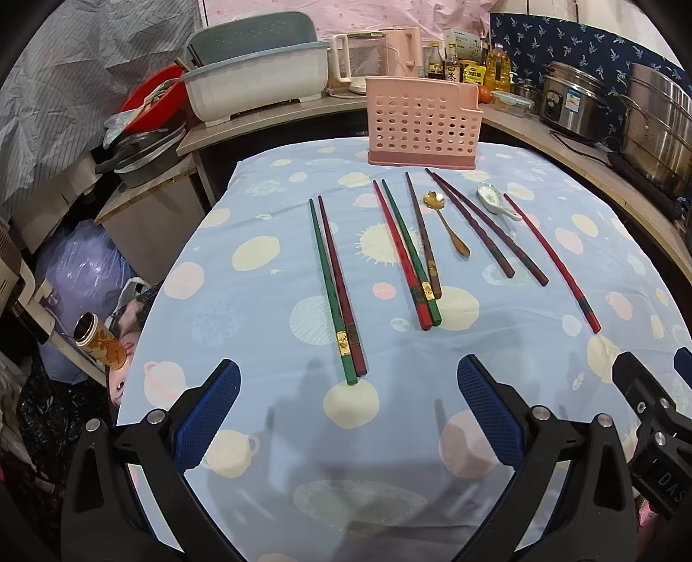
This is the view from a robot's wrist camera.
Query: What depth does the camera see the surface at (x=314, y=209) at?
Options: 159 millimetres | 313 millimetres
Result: 313 millimetres
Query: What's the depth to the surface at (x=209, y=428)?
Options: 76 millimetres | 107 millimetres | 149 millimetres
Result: 76 millimetres
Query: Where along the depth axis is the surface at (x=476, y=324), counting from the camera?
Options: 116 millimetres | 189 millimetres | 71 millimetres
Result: 189 millimetres
